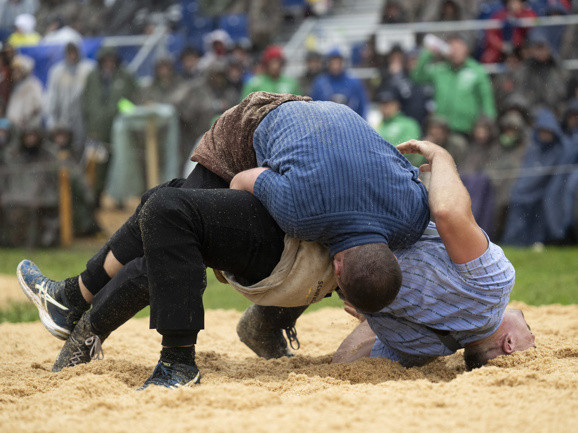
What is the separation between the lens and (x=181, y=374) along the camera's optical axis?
518 cm

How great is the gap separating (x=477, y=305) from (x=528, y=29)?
12.6m

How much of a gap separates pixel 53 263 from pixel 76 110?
202 inches

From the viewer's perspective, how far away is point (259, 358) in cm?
725

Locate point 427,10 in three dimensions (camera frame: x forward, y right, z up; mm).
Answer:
(19782, 2177, 3251)

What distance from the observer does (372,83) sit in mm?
19485

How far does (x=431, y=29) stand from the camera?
18829 millimetres

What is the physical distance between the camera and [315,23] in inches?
981

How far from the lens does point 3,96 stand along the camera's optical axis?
19.5 metres

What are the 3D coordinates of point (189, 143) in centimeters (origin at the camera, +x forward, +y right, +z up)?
(1947, -154, 114)

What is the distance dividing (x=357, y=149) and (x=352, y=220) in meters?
0.35

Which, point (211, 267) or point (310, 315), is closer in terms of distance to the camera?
point (211, 267)

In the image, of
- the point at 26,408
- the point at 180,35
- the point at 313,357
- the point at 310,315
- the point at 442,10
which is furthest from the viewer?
the point at 180,35

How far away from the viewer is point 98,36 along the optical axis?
23.8 m

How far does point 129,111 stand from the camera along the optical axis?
19562 millimetres

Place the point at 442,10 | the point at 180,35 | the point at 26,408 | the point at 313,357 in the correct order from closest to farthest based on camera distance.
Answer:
the point at 26,408
the point at 313,357
the point at 442,10
the point at 180,35

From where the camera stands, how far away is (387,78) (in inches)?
707

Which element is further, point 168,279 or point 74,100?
point 74,100

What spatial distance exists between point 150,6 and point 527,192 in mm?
12079

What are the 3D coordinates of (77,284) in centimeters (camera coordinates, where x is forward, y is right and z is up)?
(634, -107, -35)

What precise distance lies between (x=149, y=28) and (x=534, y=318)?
54.1 feet

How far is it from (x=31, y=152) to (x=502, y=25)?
7.02 metres

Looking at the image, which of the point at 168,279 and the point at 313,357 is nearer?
the point at 168,279
